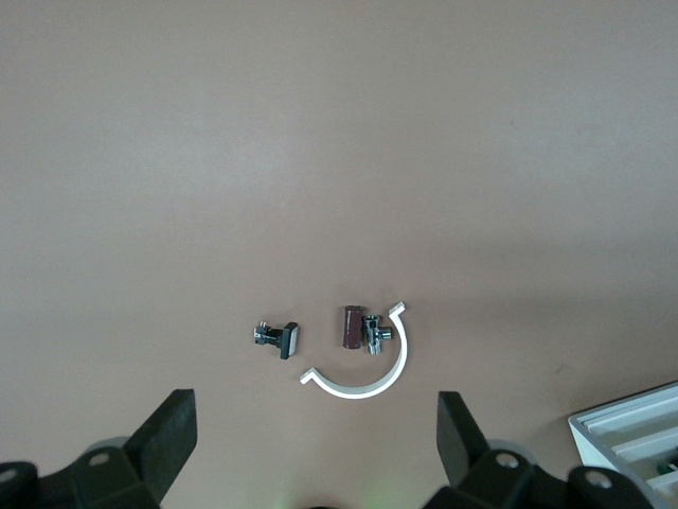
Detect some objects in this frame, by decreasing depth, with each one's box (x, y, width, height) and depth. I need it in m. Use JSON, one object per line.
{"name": "white curved plastic handle", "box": [300, 302, 108, 98], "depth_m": 0.629}
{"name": "dark brown cylinder", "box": [343, 305, 19, 44], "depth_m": 0.610}
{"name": "white plastic tray", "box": [569, 382, 109, 127], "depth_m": 0.603}

